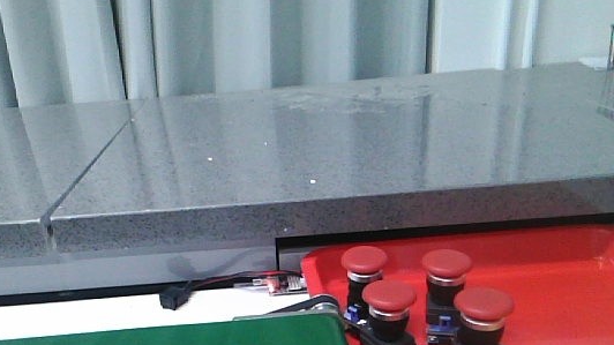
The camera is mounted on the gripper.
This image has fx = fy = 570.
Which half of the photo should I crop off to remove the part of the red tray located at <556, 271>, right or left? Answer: Right
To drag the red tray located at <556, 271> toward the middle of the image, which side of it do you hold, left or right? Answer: Left
